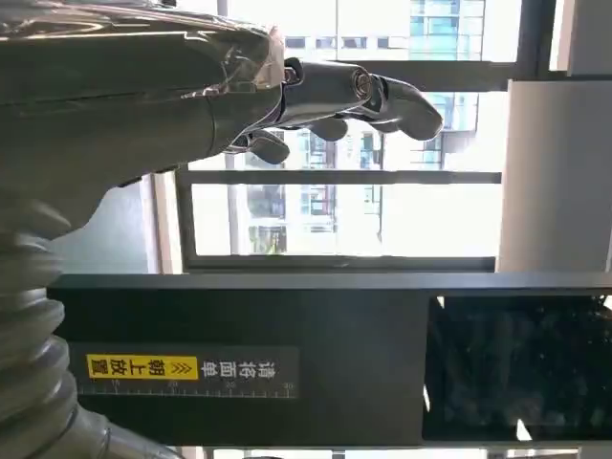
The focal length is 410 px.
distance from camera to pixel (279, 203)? Roughly 2475 millimetres.
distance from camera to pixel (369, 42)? Roughly 2262 millimetres.
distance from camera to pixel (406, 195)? Roughly 2369 millimetres.
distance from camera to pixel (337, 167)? Roughly 2384 millimetres.
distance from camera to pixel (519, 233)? Roughly 2136 millimetres.
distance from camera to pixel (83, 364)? Roughly 340 millimetres.
